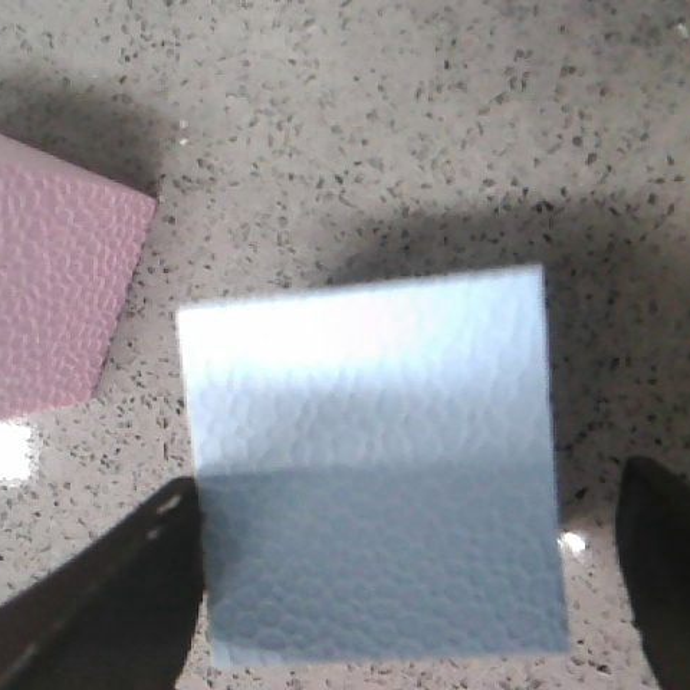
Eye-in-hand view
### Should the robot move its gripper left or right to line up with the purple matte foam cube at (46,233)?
left

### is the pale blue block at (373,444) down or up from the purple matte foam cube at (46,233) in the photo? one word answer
down

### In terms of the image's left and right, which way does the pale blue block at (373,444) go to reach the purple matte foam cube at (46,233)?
left

